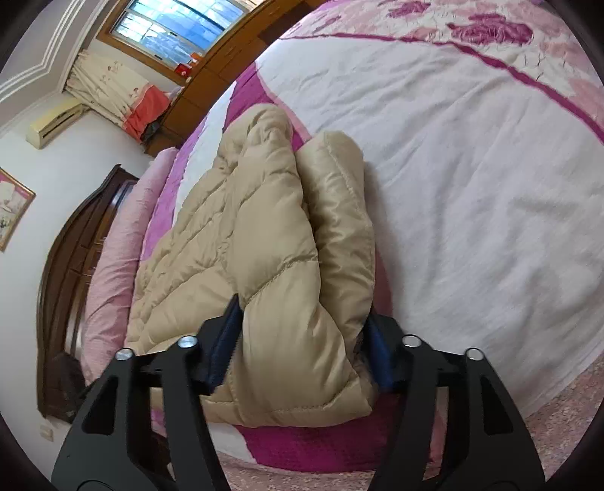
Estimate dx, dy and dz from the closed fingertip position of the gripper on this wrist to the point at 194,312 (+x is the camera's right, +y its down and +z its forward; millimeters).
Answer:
(-76, 14, 18)

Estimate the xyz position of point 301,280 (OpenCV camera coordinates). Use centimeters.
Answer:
(0.1, 1.6, 9.2)

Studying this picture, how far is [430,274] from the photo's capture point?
109 millimetres

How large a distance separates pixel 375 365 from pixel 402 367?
0.049 ft

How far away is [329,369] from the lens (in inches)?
3.03

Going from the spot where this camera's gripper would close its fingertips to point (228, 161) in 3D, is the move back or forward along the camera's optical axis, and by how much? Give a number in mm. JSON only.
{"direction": "forward", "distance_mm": 76}

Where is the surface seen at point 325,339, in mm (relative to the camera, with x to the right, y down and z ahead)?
(10, 37, 81)

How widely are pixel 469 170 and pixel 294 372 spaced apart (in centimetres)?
15.0

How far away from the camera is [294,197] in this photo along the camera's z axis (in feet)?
0.37

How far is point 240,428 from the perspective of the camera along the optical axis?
167 mm

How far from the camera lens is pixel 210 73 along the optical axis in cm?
160.3

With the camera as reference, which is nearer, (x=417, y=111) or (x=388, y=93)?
(x=417, y=111)

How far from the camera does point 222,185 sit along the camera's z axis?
0.20 metres

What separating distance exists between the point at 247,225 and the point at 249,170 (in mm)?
43

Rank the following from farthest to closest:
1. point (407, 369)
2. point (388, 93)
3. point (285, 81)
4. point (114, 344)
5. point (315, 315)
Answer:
1. point (114, 344)
2. point (285, 81)
3. point (388, 93)
4. point (315, 315)
5. point (407, 369)

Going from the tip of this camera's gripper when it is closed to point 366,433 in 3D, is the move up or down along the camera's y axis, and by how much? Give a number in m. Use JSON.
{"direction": "down", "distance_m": 0.078}

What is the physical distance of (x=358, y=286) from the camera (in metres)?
0.10

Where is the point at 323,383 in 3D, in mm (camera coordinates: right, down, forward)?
(10, 54, 75)

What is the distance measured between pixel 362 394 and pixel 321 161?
0.12m

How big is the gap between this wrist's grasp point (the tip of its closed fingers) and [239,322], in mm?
40

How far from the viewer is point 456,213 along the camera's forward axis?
11.0 cm

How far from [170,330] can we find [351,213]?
0.18 metres

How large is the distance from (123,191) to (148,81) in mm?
1334

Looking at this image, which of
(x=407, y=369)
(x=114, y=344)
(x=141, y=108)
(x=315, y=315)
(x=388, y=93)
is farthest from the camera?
(x=141, y=108)

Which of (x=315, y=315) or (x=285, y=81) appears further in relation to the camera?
(x=285, y=81)

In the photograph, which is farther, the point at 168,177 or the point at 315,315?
the point at 168,177

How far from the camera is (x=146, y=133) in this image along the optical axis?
71.27 inches
